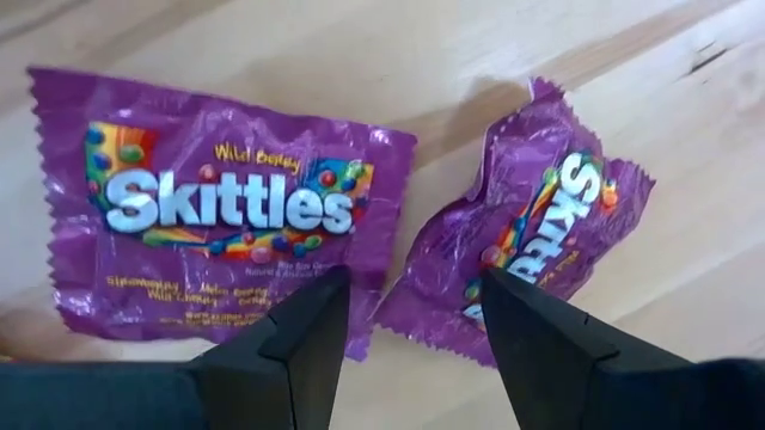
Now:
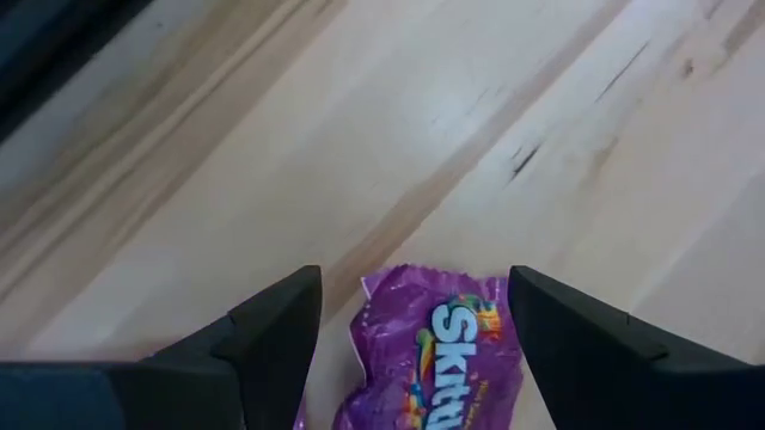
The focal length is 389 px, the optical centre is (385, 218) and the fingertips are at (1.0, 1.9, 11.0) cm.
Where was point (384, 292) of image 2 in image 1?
[527, 115]
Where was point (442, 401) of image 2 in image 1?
[532, 253]
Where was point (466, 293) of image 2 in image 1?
[599, 158]
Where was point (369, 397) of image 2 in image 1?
[473, 213]
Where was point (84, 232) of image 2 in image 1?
out of view
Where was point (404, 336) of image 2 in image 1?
[532, 167]
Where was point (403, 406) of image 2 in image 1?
[498, 239]
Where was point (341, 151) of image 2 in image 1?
out of view
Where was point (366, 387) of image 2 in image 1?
[474, 201]
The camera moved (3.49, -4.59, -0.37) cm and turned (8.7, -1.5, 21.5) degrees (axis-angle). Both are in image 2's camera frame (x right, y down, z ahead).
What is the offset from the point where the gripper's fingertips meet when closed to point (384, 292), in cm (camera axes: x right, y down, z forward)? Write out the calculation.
Match in image 1: (527, 115)
Lens distortion: small
Corrected for the turn = (527, 115) rotated by (-8.7, 1.5, -21.5) degrees = (497, 129)
Shift in y = 129 - 292 = -163 px
Pixels from centre = 129 - 218 = -89 px
Depth = (focal length * move down - pixels from centre * move ahead) / shift = (389 * (-4.59) - (-89) * (-0.37)) / (-163) = (-1785.51 - 32.93) / (-163) = -1818.44 / (-163) = 11.2 cm
Right of the camera = (x - centre x) * depth / focal length = (384 - 385) * 11.2 / 389 = 0.0 cm
Down from the camera = (y - centre y) * depth / focal length = (292 - 218) * 11.2 / 389 = 2.1 cm
Offset = (right, down, depth) - fingertips = (0.0, 2.1, 11.2) - (1.0, 1.9, 11.0) = (-1.0, 0.2, 0.2) cm
If I closed now, would that point be between the fingertips? yes
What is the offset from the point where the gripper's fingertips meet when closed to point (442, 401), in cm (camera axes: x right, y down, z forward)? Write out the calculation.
Match in image 1: (532, 253)
Lens distortion: small
Corrected for the turn = (532, 253) rotated by (-8.7, 1.5, -21.5) degrees = (560, 253)
Shift in y = 253 - 401 = -148 px
Pixels from centre = 253 - 218 = 35 px
Depth = (focal length * move down - pixels from centre * move ahead) / shift = (389 * (-4.59) - 35 * (-0.37)) / (-148) = (-1785.51 - (-12.95)) / (-148) = -1772.56 / (-148) = 12.0 cm
Right of the camera = (x - centre x) * depth / focal length = (442 - 385) * 12.0 / 389 = 1.8 cm
Down from the camera = (y - centre y) * depth / focal length = (401 - 218) * 12.0 / 389 = 5.6 cm
Offset = (right, down, depth) - fingertips = (1.8, 5.6, 12.0) - (1.0, 1.9, 11.0) = (0.8, 3.7, 1.0) cm
If I closed now, would that point be between the fingertips? no
